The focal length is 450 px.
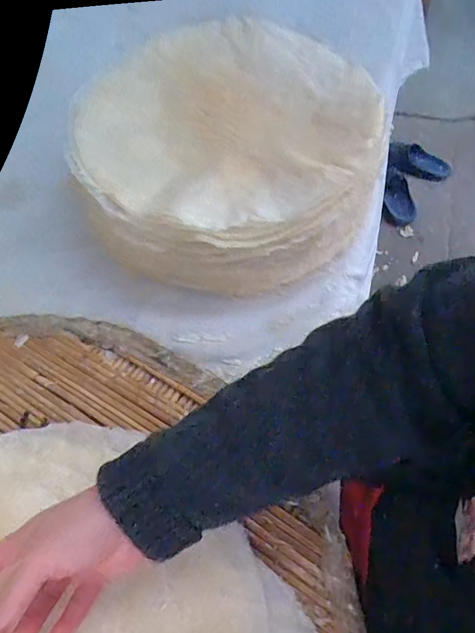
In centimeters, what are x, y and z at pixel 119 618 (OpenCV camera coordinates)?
(-8.9, 22.9, 33.8)

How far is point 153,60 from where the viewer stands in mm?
598

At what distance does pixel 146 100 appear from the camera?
0.558 m

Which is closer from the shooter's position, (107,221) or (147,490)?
(147,490)

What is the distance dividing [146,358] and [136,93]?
33.3cm

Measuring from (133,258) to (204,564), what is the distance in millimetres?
329

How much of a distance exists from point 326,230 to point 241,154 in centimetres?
14.2

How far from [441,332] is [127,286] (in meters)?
0.379

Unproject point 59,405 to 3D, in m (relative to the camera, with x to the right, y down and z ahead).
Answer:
(-0.184, 0.092, 0.461)

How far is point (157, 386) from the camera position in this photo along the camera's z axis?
473 millimetres

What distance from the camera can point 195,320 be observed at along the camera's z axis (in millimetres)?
520

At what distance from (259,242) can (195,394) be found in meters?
0.172

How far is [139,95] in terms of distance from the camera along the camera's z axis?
559 millimetres

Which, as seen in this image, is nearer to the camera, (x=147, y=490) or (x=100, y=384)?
(x=147, y=490)

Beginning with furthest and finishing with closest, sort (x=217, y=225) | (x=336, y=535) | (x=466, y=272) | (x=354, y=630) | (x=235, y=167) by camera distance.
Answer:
(x=235, y=167) > (x=217, y=225) > (x=336, y=535) > (x=354, y=630) > (x=466, y=272)

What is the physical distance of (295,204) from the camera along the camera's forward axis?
46.8 centimetres

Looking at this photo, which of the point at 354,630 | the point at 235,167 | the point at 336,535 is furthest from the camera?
the point at 235,167

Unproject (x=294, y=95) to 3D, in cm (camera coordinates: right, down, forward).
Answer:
(7.4, -29.0, 58.3)

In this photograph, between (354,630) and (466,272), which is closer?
(466,272)

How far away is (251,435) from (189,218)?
0.814 feet

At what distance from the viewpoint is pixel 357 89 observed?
1.896ft

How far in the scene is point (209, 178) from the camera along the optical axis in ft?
1.648

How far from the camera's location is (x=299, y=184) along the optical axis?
0.477m
